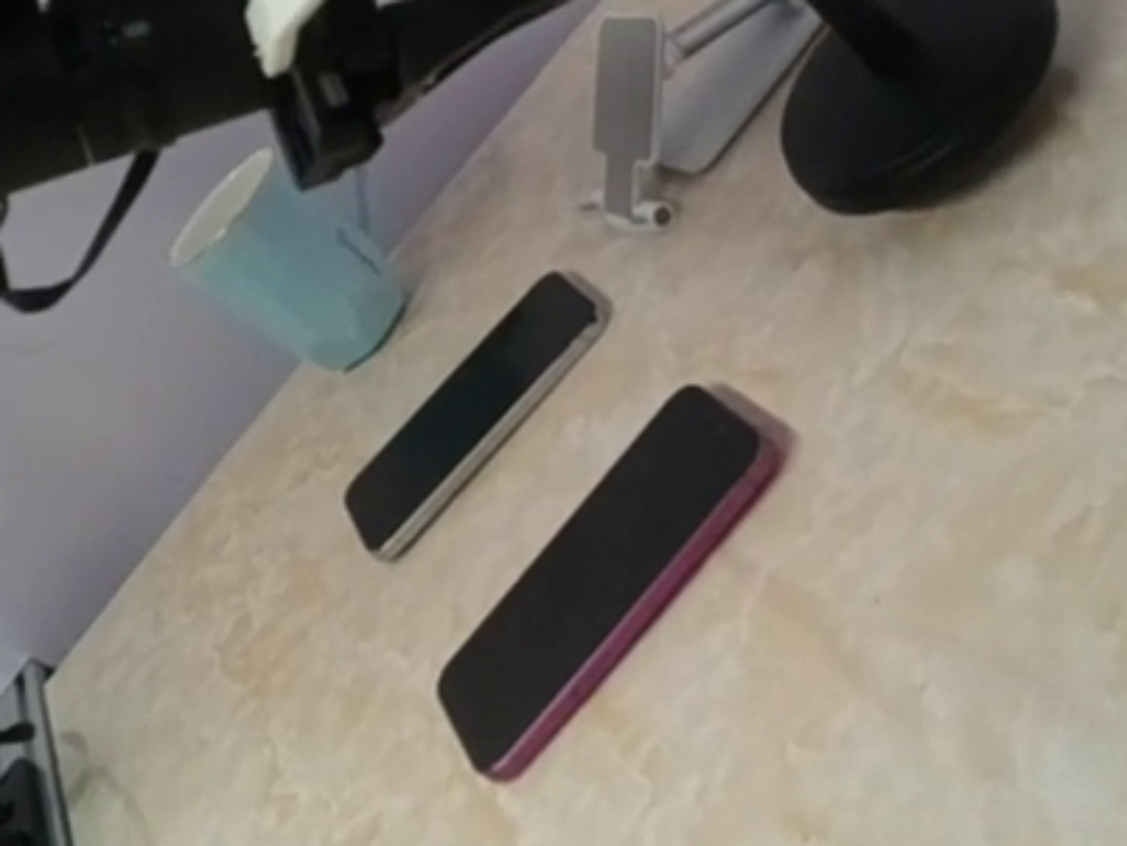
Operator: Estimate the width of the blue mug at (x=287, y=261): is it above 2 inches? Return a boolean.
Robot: true
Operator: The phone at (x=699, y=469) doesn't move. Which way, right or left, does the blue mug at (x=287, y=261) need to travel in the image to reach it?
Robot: right
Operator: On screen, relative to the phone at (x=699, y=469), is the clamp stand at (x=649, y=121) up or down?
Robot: up
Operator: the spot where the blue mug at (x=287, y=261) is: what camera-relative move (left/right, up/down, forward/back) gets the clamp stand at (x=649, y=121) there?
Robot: left by 7.2 inches, down by 2.5 inches, forward by 4.2 inches
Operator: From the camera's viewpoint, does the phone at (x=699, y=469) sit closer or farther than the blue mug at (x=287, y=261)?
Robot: closer
